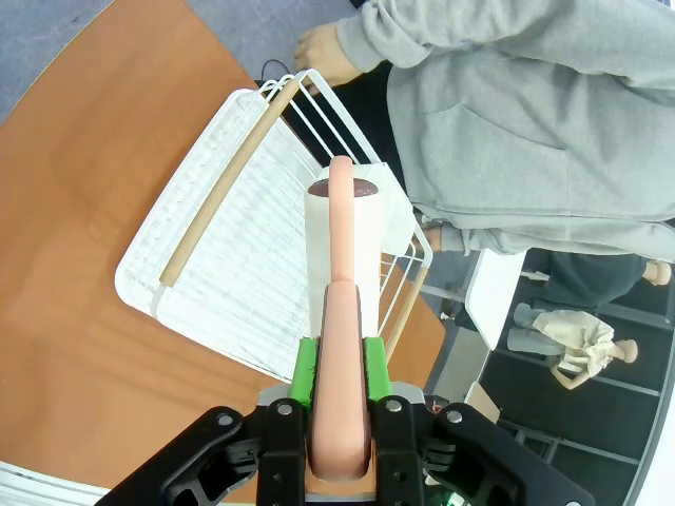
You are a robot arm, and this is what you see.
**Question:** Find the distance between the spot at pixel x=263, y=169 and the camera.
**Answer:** About 0.521m.

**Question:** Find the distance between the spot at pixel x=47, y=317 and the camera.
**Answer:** About 0.324m.

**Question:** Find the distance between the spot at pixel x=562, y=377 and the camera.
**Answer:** About 2.540m.

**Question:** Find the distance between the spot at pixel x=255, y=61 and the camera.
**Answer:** About 1.373m.

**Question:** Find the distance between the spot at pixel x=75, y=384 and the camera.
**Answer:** About 0.356m.

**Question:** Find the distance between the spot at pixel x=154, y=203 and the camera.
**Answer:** About 0.407m.

